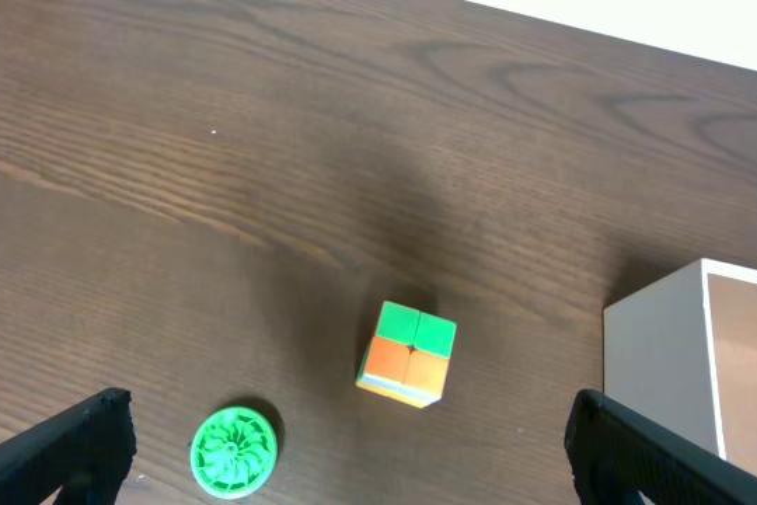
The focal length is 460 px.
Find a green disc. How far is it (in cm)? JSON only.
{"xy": [236, 443], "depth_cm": 27.7}
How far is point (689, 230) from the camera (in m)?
0.394
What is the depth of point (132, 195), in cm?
36.8
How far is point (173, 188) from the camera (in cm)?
37.3
